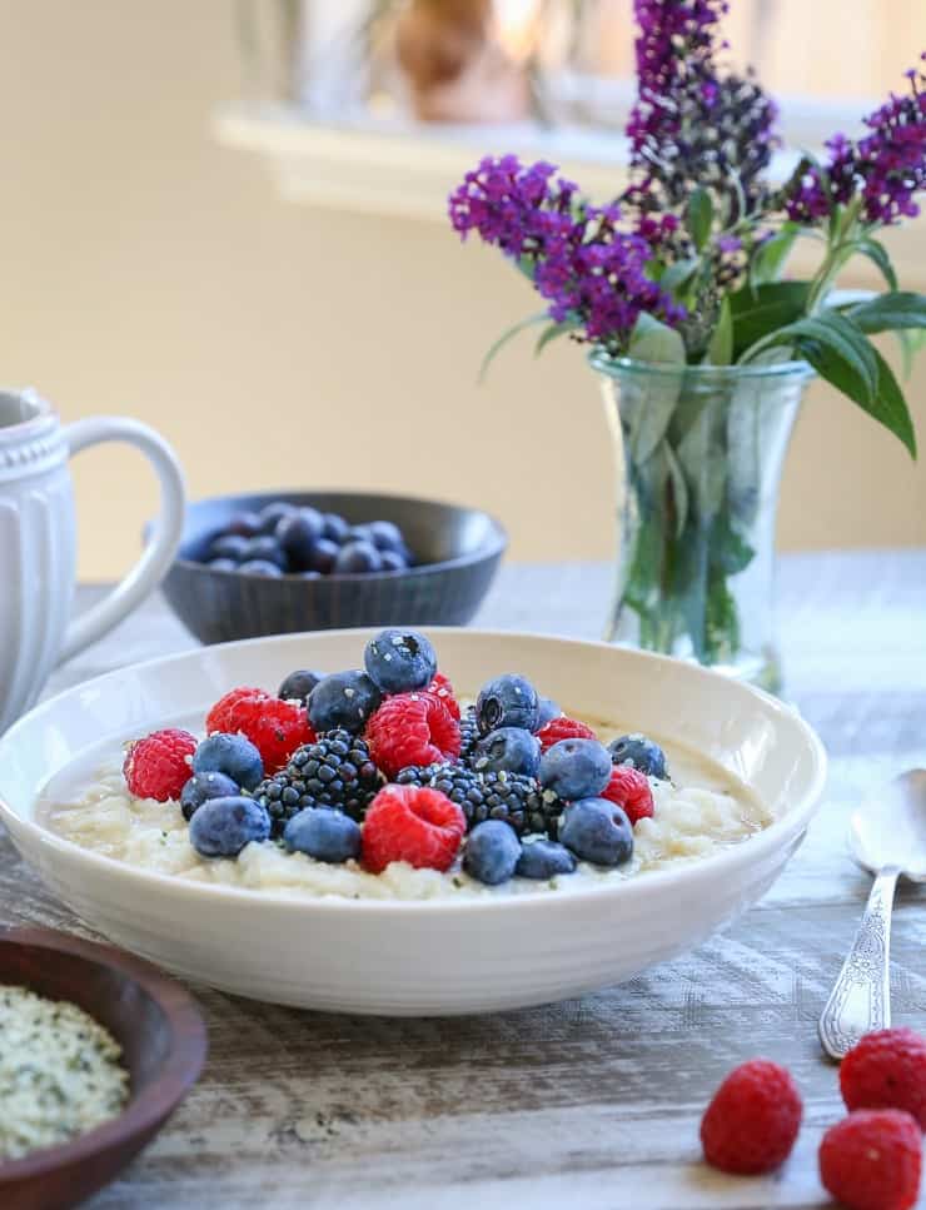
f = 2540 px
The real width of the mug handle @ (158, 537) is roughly 4 cm.
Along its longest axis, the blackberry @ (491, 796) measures 3 cm.
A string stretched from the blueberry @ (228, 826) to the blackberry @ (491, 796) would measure 5 cm.
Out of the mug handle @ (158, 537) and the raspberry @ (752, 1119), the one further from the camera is the mug handle.
